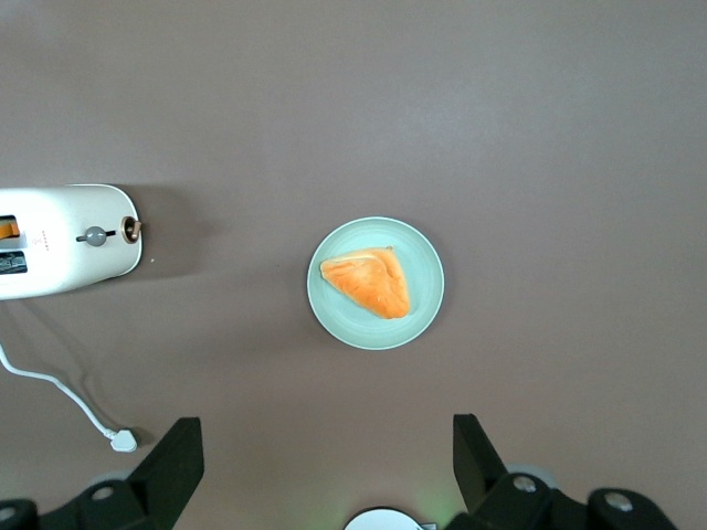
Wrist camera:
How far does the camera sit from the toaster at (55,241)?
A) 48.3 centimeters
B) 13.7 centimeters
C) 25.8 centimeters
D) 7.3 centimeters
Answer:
A
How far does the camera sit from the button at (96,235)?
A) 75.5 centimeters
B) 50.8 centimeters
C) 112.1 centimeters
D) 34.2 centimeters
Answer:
B
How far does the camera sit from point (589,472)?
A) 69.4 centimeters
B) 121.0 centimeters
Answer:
A
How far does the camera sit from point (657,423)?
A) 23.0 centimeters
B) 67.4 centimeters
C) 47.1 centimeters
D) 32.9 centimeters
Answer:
B
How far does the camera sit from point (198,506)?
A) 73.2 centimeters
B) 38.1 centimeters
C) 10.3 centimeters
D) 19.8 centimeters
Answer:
A
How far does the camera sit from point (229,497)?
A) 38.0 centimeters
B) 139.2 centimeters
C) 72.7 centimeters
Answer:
C
